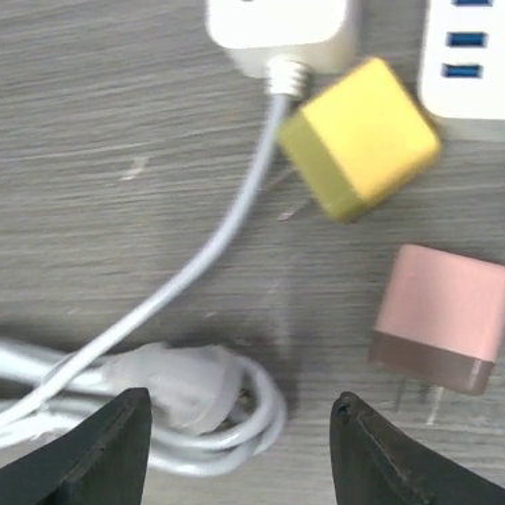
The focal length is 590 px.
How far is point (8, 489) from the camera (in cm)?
8.3
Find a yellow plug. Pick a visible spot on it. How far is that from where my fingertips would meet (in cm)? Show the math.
Where the fingertips would meet: at (236, 402), depth ≈ 14.9 cm
Yellow plug: at (361, 142), depth ≈ 19.7 cm
Ahead = object depth - fingertip depth = 19.7 - 14.9 = 4.8 cm
Right of the fingertips ≈ 4.1 cm
Down from the fingertips ≈ -8.2 cm
Straight-line distance = √(ahead² + right² + down²) = √(4.8² + 4.1² + (-8.2)²) = 10.3 cm
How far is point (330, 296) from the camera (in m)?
0.23
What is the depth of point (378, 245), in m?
0.23
